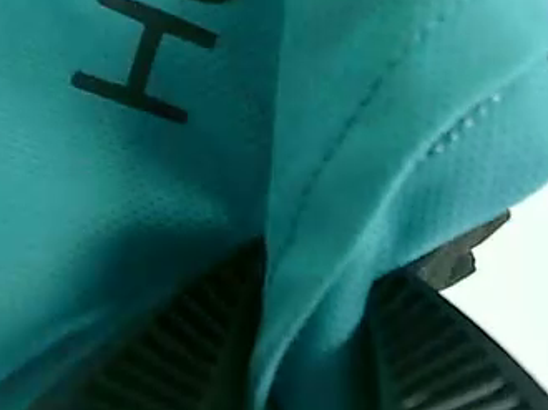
> Which is nearer to us in this shot, the surface at (62, 409) or the surface at (88, 211)?
The surface at (62, 409).
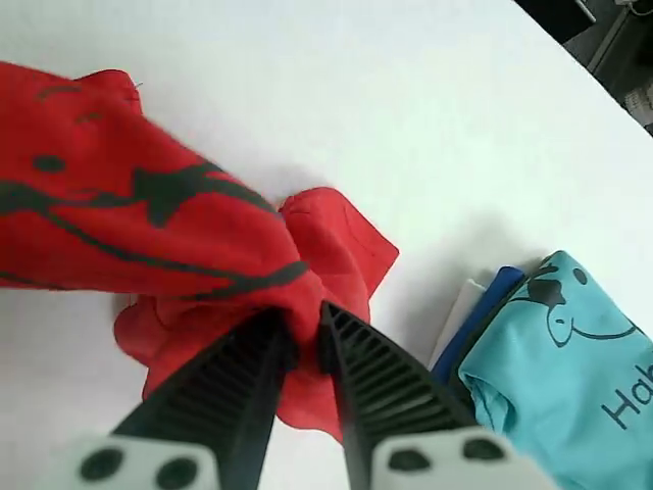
> Which is nearer to us in this shot, the surface at (546, 313) or the surface at (566, 145)?
The surface at (546, 313).
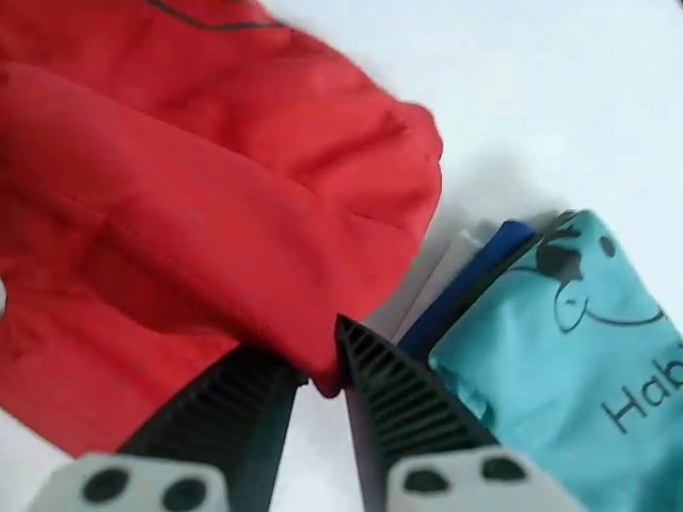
> Which is nearer to us in this shot, the surface at (458, 227) or the surface at (19, 435)?
The surface at (19, 435).
